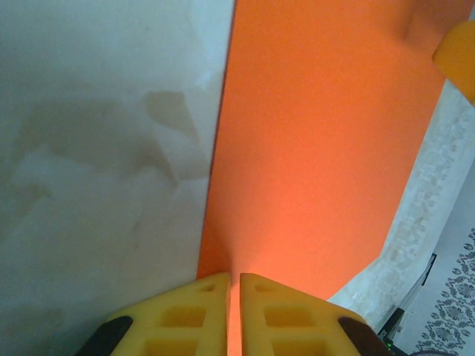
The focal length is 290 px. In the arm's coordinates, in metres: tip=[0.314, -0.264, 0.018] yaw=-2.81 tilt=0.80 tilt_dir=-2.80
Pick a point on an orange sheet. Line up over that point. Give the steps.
Orange sheet: at (334, 81)
Spot straight below the gripper: (229, 282)
Error right in the picture ≈ 0.045 m
Error up in the picture ≈ 0.060 m
Picture right, in the arm's axes = (cos(yaw), sin(yaw)) = (cos(-2.81), sin(-2.81)) = (-0.946, -0.326)
Picture up, in the arm's axes = (-sin(yaw), cos(yaw)) = (0.326, -0.946)
Move = error right × picture right + error up × picture up = 0.045 × (-0.946, -0.326) + 0.060 × (0.326, -0.946) = (-0.023, -0.071) m
New position = tip + move = (0.314, -0.264) + (-0.023, -0.071) = (0.291, -0.335) m
Length of the move = √((-0.023)² + (-0.071)²) = 0.075 m
Lined up already (within 0.02 m)? 0.075 ≥ 0.02, so no
